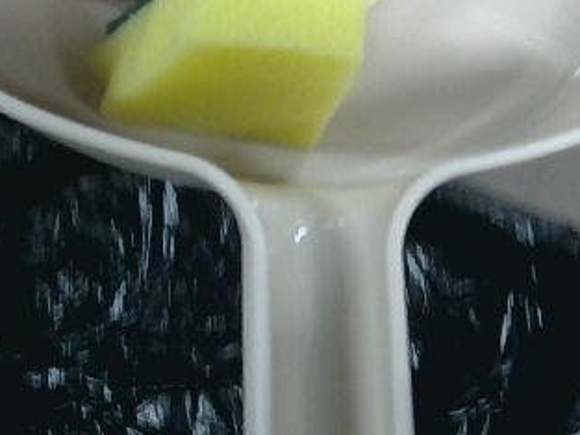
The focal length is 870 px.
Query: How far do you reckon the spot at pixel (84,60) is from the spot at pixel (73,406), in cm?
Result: around 19.3 centimetres
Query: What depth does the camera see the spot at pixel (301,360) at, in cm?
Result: around 15.8 centimetres
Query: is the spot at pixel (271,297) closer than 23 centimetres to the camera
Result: yes
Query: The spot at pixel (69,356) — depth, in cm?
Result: around 36.8 centimetres
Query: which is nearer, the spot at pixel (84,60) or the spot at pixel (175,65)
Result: the spot at pixel (175,65)
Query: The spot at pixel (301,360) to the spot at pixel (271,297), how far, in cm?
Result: around 1.3 centimetres
